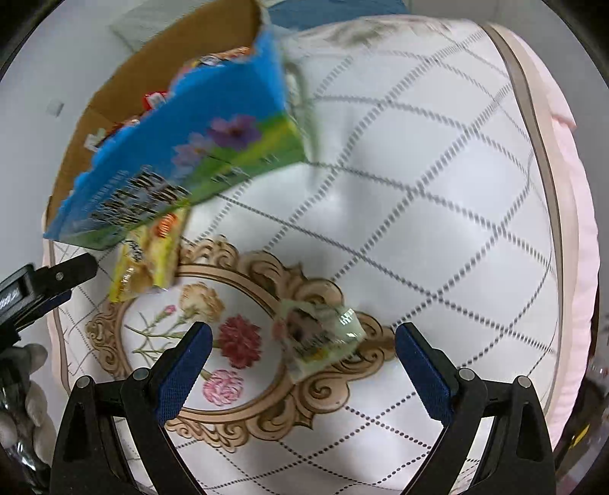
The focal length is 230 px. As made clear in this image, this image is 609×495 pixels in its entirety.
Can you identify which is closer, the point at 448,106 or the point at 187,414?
the point at 448,106

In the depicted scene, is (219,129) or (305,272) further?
(305,272)

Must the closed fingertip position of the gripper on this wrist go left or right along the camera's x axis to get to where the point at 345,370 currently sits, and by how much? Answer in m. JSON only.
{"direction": "right", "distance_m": 0.034}

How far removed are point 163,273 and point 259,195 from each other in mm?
133

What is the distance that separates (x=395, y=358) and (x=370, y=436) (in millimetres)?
76

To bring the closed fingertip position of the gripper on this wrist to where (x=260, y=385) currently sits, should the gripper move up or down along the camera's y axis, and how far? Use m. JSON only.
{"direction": "down", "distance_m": 0.083}

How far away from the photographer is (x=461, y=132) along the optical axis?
0.395ft

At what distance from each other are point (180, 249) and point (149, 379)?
0.655 feet

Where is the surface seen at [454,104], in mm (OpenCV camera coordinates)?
(112, -111, 118)

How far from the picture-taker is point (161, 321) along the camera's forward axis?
0.794 feet

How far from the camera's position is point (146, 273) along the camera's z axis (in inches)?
8.89

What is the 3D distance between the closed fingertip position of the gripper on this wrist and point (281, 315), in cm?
7.3

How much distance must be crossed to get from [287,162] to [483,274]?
0.585 feet

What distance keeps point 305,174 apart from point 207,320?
0.170m

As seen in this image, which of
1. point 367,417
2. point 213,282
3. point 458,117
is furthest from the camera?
point 213,282

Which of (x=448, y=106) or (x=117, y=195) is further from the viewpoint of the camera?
(x=117, y=195)

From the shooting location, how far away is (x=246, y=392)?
19.5 centimetres

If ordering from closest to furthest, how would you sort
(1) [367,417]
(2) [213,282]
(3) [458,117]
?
(3) [458,117] < (1) [367,417] < (2) [213,282]

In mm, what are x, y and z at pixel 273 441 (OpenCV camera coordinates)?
(-26, 171, 169)

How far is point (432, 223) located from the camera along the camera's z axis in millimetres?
143

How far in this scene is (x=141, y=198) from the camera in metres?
0.183

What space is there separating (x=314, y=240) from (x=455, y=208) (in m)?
0.113

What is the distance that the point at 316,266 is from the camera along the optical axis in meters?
0.192

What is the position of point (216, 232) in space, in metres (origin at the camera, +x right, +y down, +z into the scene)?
(-0.086, -0.025, 0.228)

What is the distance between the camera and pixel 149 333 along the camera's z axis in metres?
0.245

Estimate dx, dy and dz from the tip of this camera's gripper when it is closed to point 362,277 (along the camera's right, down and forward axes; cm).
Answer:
(4.5, -2.1, 4.6)

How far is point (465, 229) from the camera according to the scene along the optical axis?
0.133 metres
